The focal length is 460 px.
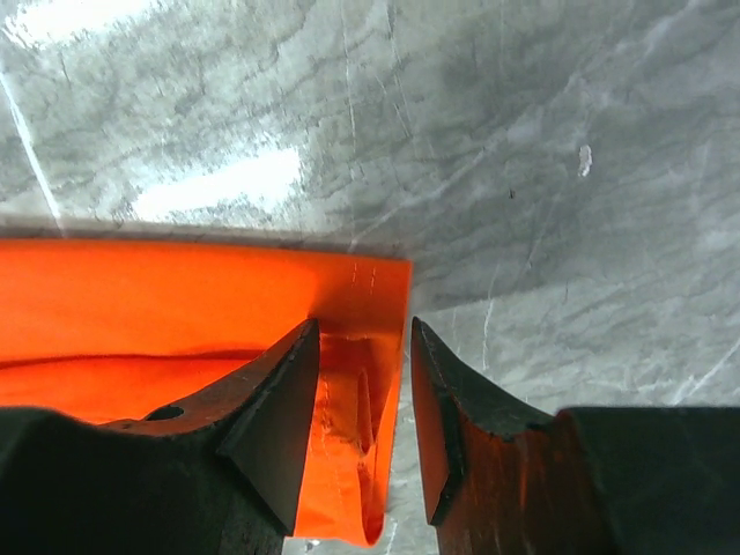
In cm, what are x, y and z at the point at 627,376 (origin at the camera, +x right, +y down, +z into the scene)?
(9.7, 3.9, 17.6)

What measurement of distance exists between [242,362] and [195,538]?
0.108 metres

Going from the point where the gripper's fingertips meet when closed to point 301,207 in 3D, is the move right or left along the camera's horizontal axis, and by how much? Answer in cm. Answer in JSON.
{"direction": "left", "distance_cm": 1.8}

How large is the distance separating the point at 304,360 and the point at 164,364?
7.3 cm

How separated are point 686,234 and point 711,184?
16mm

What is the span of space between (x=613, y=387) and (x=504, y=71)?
0.133 meters

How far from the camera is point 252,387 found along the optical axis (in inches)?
3.54

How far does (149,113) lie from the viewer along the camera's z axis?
0.395 ft

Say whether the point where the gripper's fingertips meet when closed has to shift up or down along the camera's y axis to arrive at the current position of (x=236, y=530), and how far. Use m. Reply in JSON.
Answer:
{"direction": "down", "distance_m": 0.022}

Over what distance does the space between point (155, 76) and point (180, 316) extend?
0.078 m

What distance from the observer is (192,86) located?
116 mm

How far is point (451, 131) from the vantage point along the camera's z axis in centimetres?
12.1

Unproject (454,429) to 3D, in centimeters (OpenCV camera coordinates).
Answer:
(1.1, 2.2, 6.5)

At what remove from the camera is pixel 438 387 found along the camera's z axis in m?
0.090

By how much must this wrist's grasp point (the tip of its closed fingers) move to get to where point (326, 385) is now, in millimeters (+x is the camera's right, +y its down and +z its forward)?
(-13, 21, 11)

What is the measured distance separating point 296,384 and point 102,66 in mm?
94

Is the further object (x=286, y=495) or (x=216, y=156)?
(x=216, y=156)

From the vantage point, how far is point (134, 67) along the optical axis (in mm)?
113

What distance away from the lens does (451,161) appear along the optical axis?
12.6 centimetres

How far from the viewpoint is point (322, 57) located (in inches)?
4.36

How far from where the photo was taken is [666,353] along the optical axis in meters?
0.168

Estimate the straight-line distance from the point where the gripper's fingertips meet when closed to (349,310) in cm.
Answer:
0.8

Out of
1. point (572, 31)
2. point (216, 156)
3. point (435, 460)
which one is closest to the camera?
point (435, 460)

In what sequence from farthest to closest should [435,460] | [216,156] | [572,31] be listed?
[216,156] → [572,31] → [435,460]

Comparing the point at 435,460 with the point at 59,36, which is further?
the point at 59,36

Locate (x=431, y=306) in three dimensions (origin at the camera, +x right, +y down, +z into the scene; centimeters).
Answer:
(1.8, 1.1, 15.8)
